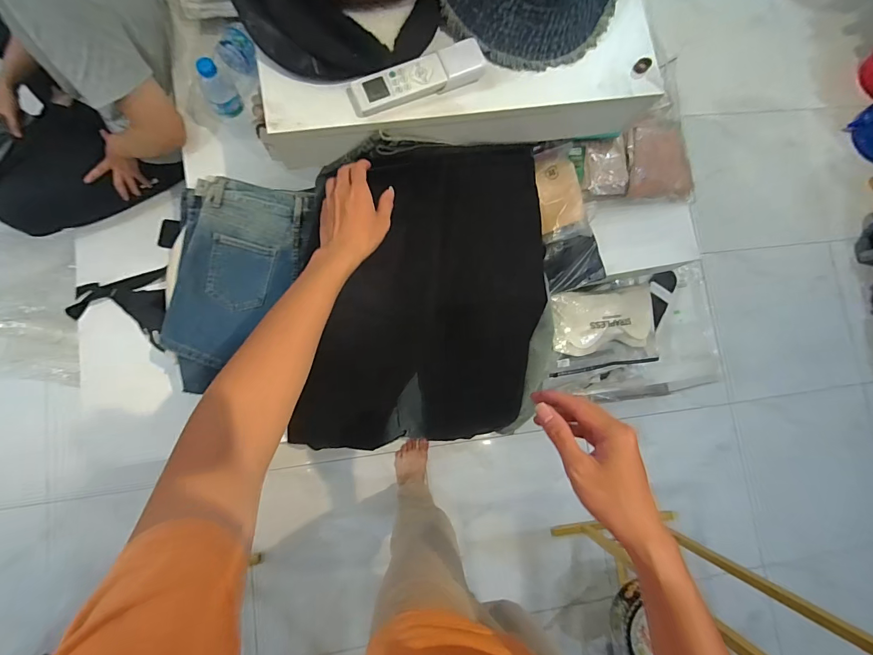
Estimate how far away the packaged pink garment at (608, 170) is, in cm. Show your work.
Endpoints: (606, 139), (606, 196)
Actual size: about 12.3 cm
Size in the image = 196 - 139 = 57 px
Focal length: about 390 px
Distance from the camera = focal length * actual size / size in the image = 390 * 12.3 / 57 = 84.2 cm
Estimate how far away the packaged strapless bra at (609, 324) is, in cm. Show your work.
Endpoints: (554, 329), (655, 329)
Actual size: about 26.3 cm
Size in the image = 655 - 554 = 101 px
Distance from the camera = focal length * actual size / size in the image = 390 * 26.3 / 101 = 101.6 cm
